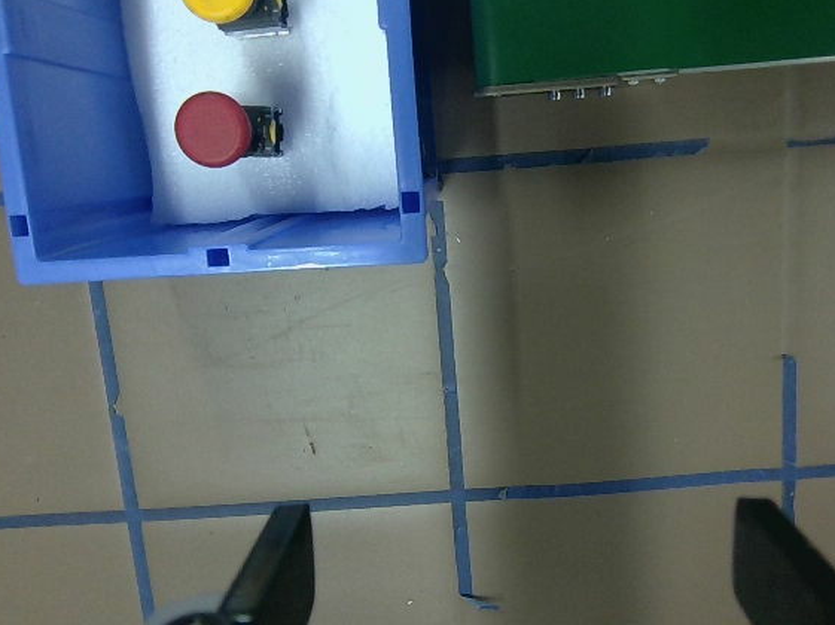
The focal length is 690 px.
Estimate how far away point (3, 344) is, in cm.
48.8
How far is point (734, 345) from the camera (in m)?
0.485
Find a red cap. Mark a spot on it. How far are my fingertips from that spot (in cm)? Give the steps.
Where the fingertips would meet: pixel (517, 518), depth ≈ 16.0 cm
Red cap: pixel (213, 127), depth ≈ 35.1 cm
Forward = object depth − fingertip depth = 35.1 − 16.0 = 19.1 cm
Right of the fingertips ≈ -14.0 cm
Down from the fingertips ≈ -13.0 cm
Total distance = √(forward² + right² + down²) = √(19.1² + (-14.0)² + (-13.0)²) = 27.0 cm
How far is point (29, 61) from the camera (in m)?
0.337
